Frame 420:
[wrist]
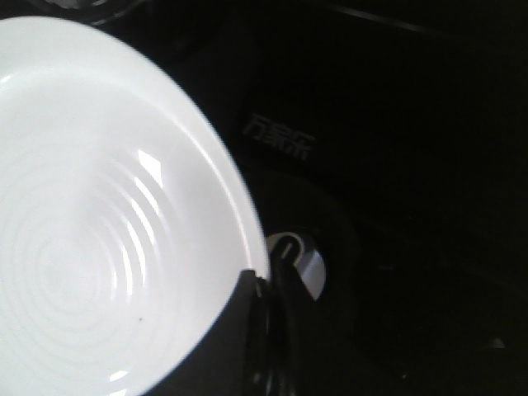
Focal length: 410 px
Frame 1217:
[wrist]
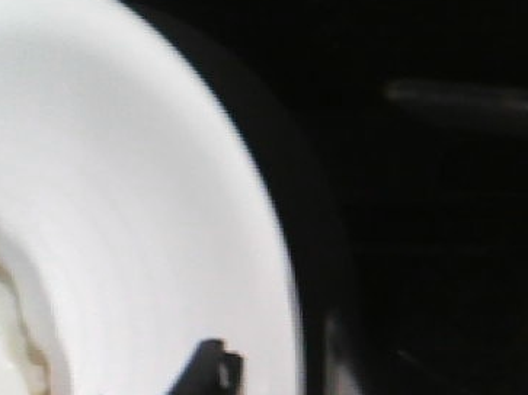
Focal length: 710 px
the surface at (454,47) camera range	15.5 centimetres
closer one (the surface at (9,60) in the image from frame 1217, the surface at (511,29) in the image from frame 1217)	the surface at (511,29) in the image from frame 1217
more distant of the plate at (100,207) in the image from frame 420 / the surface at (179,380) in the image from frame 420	the plate at (100,207) in the image from frame 420
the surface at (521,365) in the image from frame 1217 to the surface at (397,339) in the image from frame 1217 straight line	2.6 centimetres
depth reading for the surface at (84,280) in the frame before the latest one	15.6 centimetres
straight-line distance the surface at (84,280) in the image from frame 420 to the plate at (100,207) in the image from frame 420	2.9 centimetres
